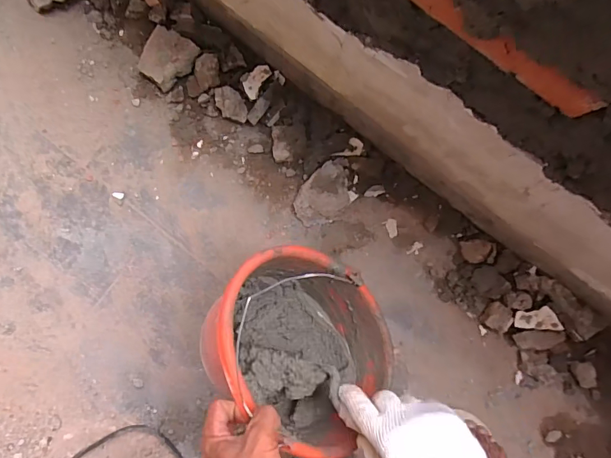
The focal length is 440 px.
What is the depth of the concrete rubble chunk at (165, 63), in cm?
68.6
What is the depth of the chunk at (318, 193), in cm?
68.1
